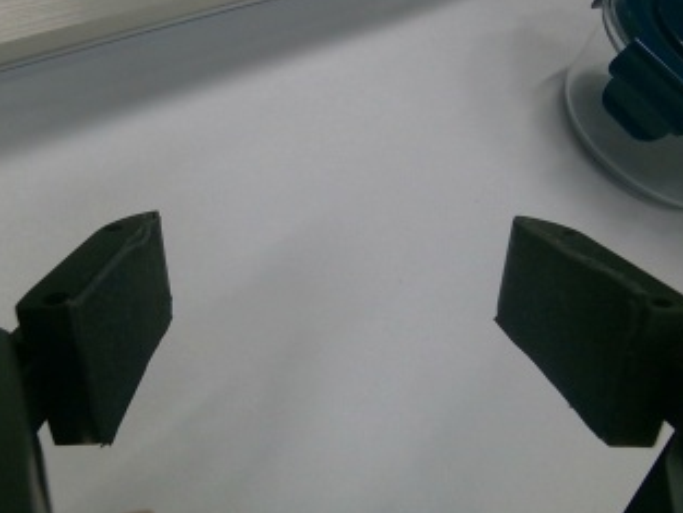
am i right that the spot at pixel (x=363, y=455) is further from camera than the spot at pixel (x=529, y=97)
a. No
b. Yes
a
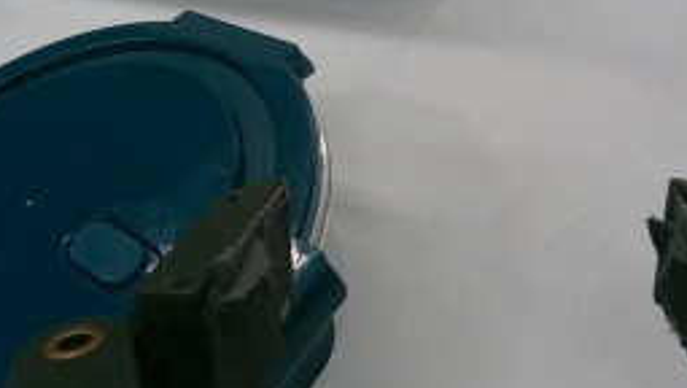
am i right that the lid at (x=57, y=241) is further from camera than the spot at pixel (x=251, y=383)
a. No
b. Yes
b
